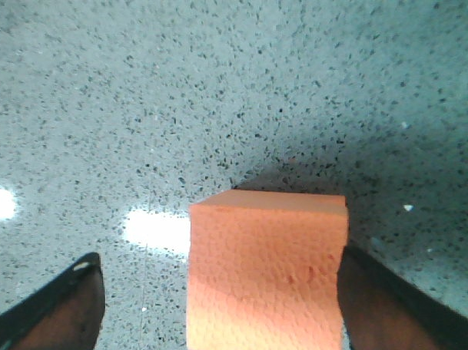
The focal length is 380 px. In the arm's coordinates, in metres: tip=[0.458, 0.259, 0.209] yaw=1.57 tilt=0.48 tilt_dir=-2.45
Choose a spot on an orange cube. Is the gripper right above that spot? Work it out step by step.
Orange cube: at (268, 272)
Going straight down, the gripper lands at: (249, 261)
Offset right in the picture ≈ 0.007 m
Offset up in the picture ≈ -0.004 m
Picture right, in the arm's axes = (cos(yaw), sin(yaw)) = (cos(1.57), sin(1.57)) = (0.001, 1.000)
Picture up, in the arm's axes = (-sin(yaw), cos(yaw)) = (-1.000, 0.001)
Move = offset right · picture right + offset up · picture up = 0.007 · (0.001, 1.000) + (-0.004) · (-1.000, 0.001) = (0.004, 0.007) m
New position = tip + move = (0.458, 0.259) + (0.004, 0.007) = (0.462, 0.266) m
Length of the move = √(0.004² + 0.007²) = 0.008 m
Lined up (within 0.02 m)? 0.008 < 0.02, so yes
